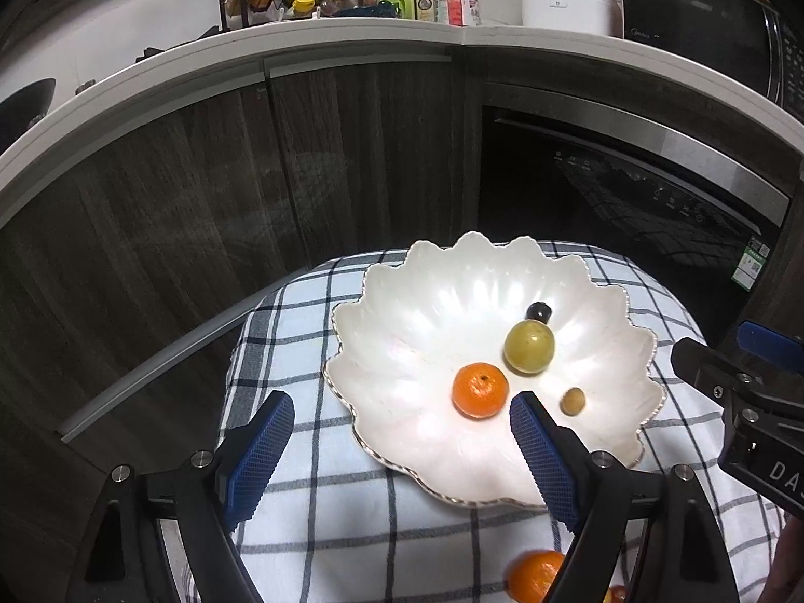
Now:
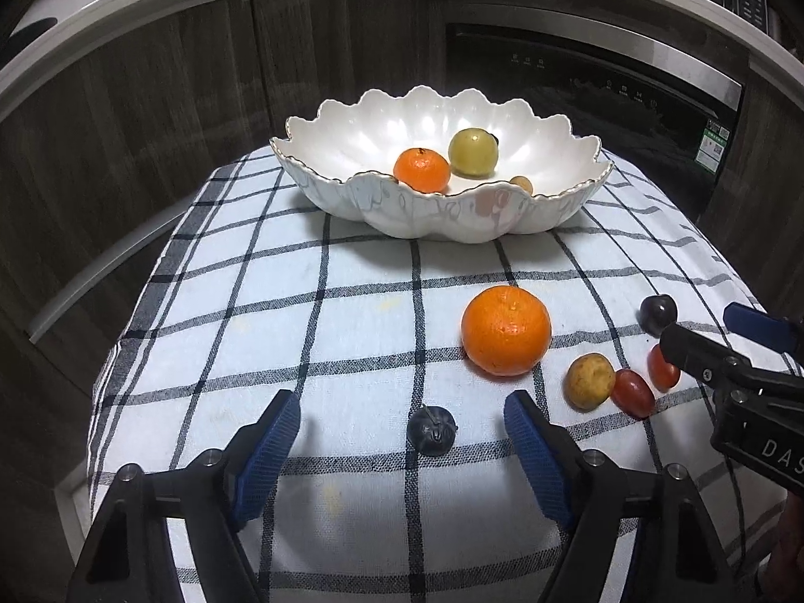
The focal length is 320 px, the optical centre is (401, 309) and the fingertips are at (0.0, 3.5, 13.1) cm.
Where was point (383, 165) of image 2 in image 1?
[436, 350]
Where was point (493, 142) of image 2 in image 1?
[551, 341]
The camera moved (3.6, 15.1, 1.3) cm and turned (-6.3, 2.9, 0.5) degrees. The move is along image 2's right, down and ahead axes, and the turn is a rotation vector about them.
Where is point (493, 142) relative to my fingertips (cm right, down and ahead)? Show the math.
Match in image 1: (551, 341)
Lens distortion: too large to triangulate
Depth ≈ 25.7 cm
Right of the camera ≈ 8.5 cm
Down from the camera ≈ -15.4 cm
Offset = (right, down, depth) - fingertips = (8.5, -15.4, 25.7) - (0.0, 3.5, 13.1) = (8.5, -18.9, 12.6) cm
Between the fingers? no
